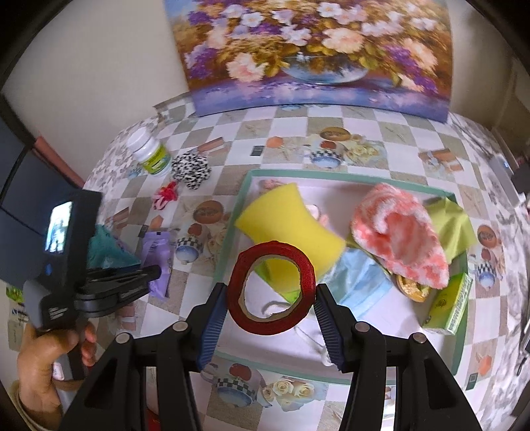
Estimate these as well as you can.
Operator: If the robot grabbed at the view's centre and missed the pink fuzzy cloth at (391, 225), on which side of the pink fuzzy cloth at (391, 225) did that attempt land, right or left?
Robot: Left.
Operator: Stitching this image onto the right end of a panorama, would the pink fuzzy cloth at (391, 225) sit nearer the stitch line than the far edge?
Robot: No.
